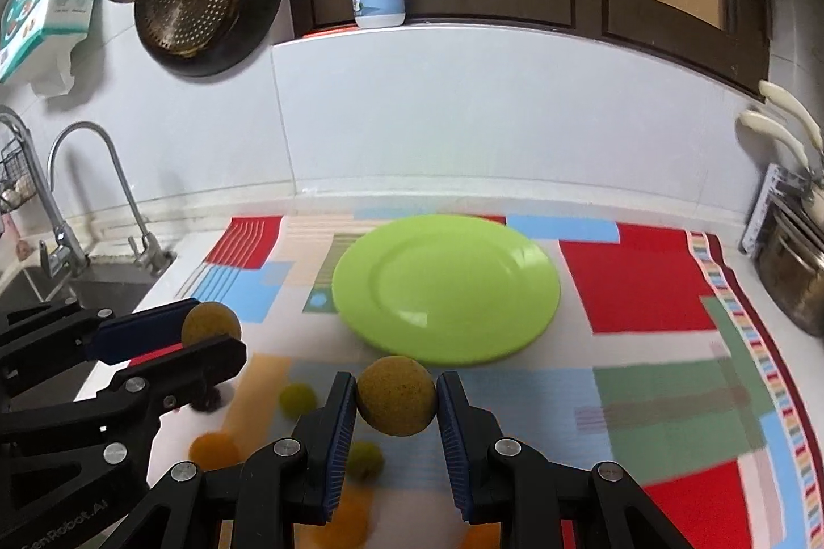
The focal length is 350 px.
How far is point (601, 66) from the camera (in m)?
0.286
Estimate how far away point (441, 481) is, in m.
0.200
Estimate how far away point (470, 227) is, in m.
0.397
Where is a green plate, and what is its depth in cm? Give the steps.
Pixel: (446, 290)
Opposite edges: (332, 289), (559, 289)
Apparent size = 559 - 332 = 227 px
Real size ≈ 21.3 cm
Distance from the camera = focal length × real size / apparent size = 350 × 21.3 / 227 = 32.8 cm
